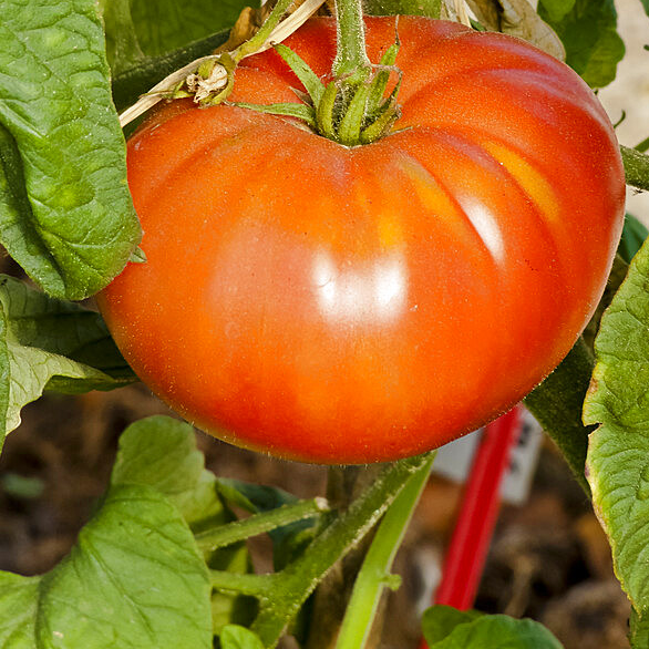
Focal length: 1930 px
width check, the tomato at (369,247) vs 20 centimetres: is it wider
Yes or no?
no
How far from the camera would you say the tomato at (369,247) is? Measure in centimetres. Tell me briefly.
32.7 centimetres, roughly.
